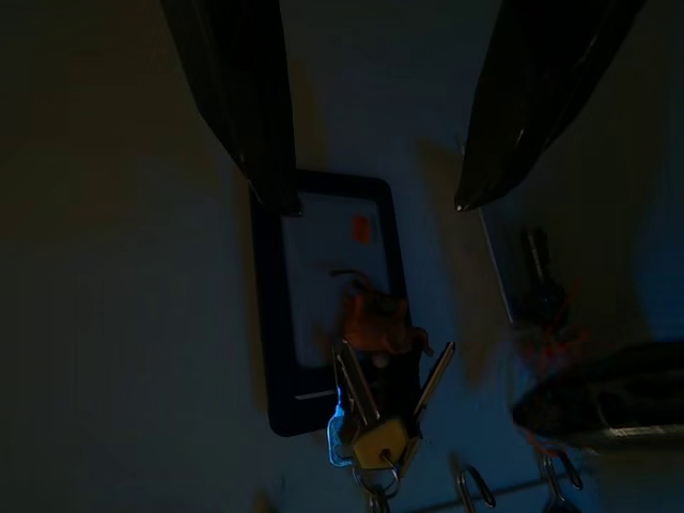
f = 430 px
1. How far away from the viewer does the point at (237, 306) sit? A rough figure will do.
Maybe 15 centimetres.
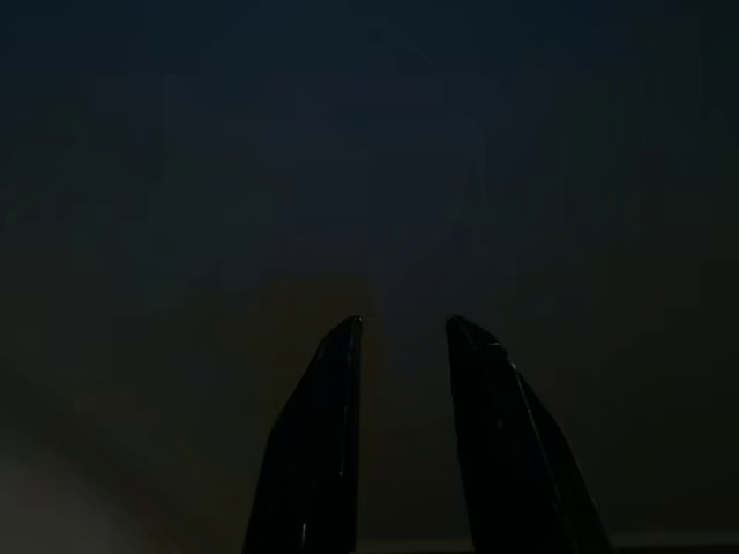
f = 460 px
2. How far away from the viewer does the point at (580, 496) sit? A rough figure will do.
Maybe 7 centimetres.
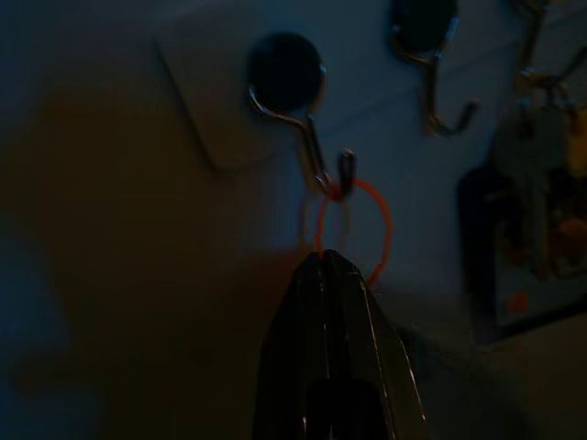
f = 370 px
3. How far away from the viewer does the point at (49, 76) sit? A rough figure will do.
Maybe 8 centimetres.
